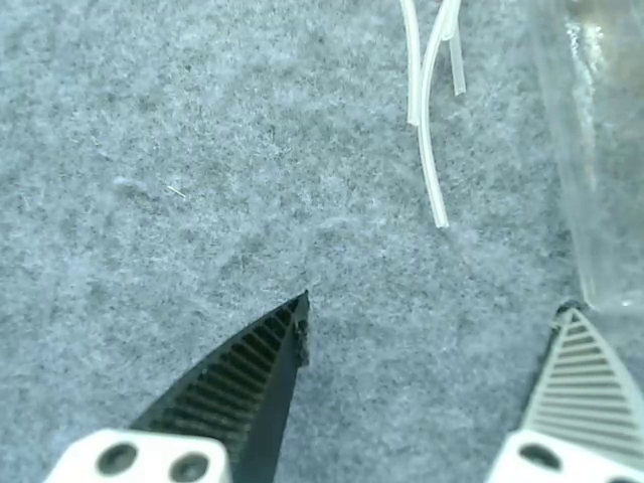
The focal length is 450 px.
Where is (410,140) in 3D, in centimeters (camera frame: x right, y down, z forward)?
(2.6, -3.0, 13.5)

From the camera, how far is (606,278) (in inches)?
5.01

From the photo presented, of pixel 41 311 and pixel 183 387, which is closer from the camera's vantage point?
pixel 183 387

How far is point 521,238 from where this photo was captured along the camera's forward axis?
0.427 feet

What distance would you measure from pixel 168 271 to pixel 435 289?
8.1 cm

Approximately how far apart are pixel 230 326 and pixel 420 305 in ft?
0.19

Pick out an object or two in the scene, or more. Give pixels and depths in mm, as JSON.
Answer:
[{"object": "carpet", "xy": [200, 150], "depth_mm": 141}]

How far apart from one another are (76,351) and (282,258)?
0.07 m

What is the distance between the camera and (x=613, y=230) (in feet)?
0.42

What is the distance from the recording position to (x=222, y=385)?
95 mm

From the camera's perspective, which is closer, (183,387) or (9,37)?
(183,387)

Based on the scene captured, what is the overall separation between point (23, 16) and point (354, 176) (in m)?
0.12

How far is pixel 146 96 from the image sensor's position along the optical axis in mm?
144

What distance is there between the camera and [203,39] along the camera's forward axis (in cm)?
14.3

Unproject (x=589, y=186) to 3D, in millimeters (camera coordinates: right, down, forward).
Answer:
(76, -15, 129)

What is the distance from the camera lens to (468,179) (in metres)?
0.13

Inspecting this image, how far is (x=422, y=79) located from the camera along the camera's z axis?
135 mm
